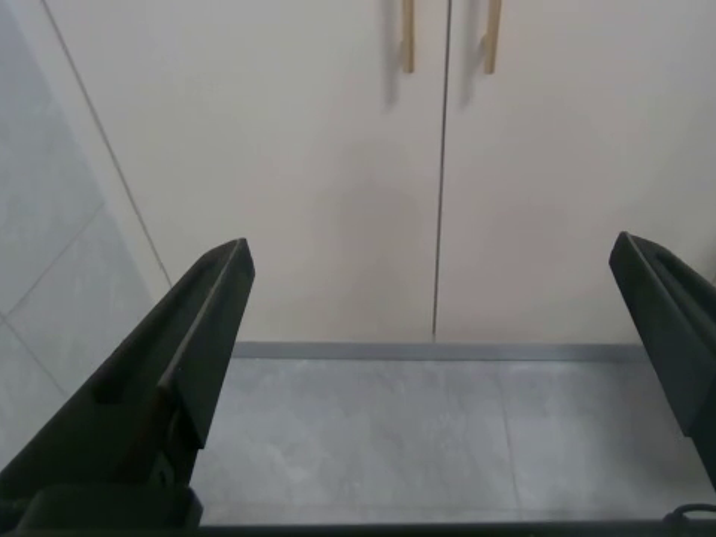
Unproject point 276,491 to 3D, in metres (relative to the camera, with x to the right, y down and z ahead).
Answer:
(-0.127, 0.354, 0.781)

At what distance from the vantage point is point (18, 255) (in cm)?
52.6

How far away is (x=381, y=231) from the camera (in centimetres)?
68.0

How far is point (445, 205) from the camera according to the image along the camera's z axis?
0.642 metres

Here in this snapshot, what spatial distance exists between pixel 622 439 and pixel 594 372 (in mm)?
133

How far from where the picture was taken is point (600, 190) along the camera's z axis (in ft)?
1.989

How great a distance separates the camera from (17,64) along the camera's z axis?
0.523 m

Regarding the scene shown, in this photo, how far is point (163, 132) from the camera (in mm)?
595

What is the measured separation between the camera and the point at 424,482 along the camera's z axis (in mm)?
773

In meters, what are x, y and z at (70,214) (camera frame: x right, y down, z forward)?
(-0.336, -0.064, 0.601)

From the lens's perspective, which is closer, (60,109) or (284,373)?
(60,109)

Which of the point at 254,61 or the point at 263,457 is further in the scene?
the point at 263,457

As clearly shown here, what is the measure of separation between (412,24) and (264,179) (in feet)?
0.862

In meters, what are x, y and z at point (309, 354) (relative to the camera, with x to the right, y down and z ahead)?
(-0.090, 0.165, 0.950)

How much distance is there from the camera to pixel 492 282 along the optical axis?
28.90 inches

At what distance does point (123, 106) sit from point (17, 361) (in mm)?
297

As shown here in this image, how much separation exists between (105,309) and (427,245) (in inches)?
17.37

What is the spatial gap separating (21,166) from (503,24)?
51.6 cm

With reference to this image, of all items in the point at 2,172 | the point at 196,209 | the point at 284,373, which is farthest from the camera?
the point at 284,373

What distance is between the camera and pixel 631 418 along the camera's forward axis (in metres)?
0.814

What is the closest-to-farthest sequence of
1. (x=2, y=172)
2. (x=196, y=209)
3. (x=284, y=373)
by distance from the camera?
(x=2, y=172), (x=196, y=209), (x=284, y=373)

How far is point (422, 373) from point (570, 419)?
0.274 m

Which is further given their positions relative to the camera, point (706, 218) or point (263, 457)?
point (263, 457)
